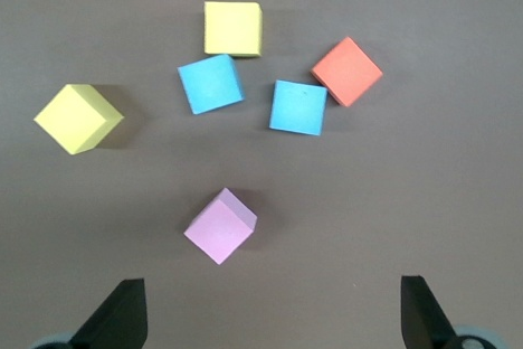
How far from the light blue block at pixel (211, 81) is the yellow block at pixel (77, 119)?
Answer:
167mm.
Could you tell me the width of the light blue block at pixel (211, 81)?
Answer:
65mm.
